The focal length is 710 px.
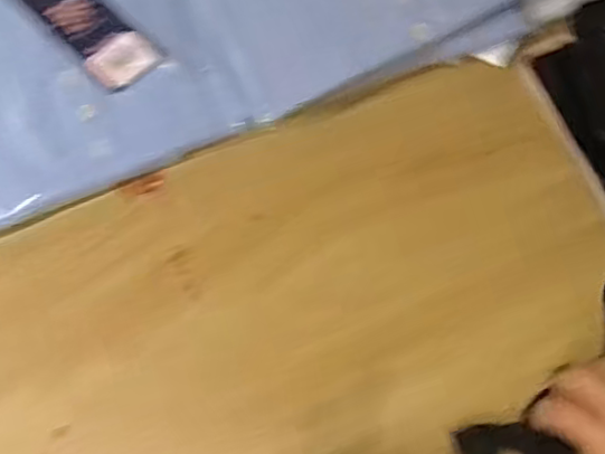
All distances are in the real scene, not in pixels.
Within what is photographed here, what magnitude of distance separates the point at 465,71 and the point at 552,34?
0.066m

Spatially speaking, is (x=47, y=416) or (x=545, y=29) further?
(x=545, y=29)

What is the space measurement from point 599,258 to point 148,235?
283 mm

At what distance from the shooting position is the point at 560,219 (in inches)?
16.81

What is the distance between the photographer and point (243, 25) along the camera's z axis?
0.472 meters

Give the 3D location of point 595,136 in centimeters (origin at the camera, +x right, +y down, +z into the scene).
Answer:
(19.3, -5.9, 44.4)

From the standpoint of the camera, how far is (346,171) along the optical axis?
45.5 cm

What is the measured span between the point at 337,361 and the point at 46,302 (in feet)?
0.587

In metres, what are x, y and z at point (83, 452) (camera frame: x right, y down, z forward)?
(-0.121, 0.127, 0.422)

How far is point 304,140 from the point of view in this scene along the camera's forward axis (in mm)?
466

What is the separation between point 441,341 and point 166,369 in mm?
163

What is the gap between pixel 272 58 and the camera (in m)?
0.463

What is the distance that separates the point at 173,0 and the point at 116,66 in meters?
0.059

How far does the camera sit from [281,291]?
0.441 metres

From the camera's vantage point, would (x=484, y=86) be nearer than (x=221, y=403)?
No

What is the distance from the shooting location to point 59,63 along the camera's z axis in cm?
49.2

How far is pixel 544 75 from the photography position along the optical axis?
47.3cm

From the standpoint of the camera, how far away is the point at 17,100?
479mm

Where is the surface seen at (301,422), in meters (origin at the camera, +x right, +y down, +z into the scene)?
(0.001, 0.112, 0.417)

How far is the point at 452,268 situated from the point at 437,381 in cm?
6.7

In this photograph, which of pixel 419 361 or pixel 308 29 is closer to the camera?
pixel 419 361
